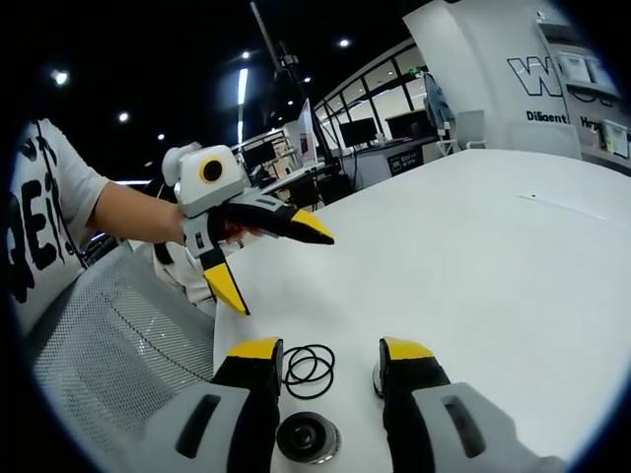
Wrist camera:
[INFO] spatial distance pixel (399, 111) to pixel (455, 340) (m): 3.9
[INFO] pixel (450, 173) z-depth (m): 0.5
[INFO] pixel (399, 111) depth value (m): 3.0
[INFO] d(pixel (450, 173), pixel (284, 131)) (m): 5.1
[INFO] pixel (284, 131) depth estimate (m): 4.7
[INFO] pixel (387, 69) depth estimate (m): 2.6
